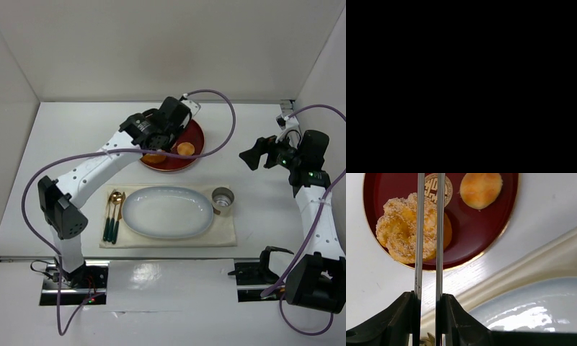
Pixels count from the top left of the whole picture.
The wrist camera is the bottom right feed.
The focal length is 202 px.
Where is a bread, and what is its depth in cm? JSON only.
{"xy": [481, 187], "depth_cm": 31.6}
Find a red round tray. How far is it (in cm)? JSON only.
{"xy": [476, 233], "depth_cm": 36.2}
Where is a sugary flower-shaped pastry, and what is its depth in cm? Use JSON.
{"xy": [400, 227], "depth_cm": 34.5}
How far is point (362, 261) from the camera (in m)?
0.46
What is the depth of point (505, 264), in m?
0.35
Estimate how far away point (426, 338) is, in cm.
41.9
